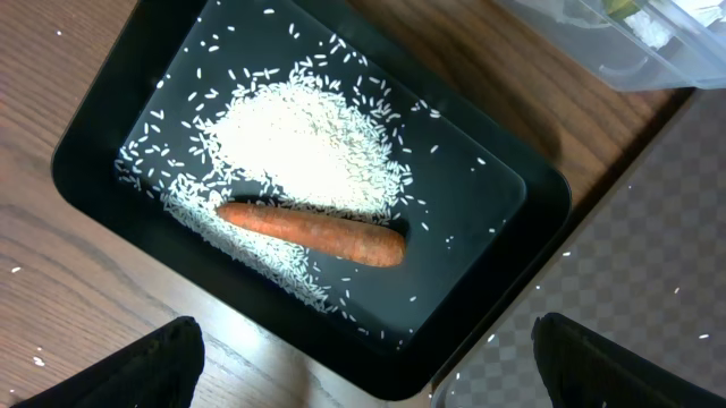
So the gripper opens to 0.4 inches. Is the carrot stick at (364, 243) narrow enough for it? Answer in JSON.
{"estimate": false}
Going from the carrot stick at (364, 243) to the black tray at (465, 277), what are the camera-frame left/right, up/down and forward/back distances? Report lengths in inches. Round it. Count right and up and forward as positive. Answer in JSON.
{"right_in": 3, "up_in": -1, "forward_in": 1}
